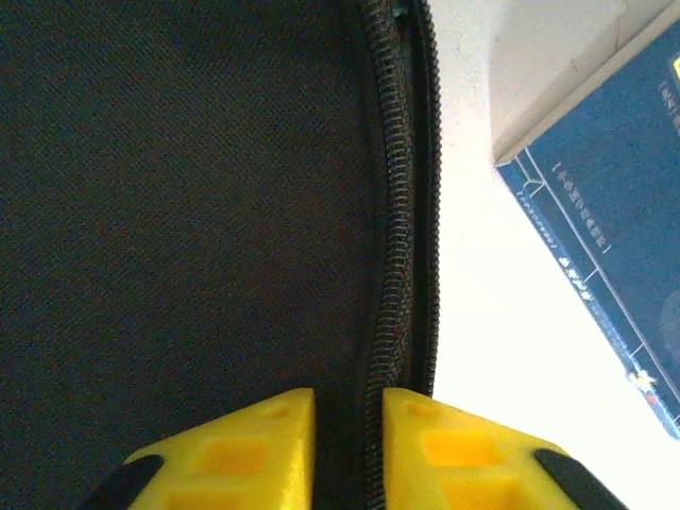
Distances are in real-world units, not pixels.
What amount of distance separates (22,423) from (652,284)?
0.260m

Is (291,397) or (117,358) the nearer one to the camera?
(291,397)

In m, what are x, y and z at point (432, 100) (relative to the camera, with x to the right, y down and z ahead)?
(0.025, -0.042, 0.114)

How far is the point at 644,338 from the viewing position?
7.91 inches

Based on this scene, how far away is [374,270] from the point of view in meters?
0.127

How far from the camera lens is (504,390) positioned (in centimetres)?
19.0

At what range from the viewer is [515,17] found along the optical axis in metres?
0.175

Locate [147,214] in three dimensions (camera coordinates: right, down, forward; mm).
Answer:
(-60, -12, 129)

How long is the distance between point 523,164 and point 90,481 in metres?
0.193

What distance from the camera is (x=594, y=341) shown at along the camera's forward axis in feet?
0.664

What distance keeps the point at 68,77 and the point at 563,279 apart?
0.208 metres

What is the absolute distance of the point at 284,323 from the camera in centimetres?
13.1

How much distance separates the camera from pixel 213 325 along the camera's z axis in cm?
13.2

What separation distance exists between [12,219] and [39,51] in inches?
1.98

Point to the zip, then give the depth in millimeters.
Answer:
[398, 213], 106 millimeters

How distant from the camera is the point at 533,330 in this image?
0.192m

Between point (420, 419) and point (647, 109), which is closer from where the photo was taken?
point (420, 419)

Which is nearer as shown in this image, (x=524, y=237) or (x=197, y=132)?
(x=197, y=132)
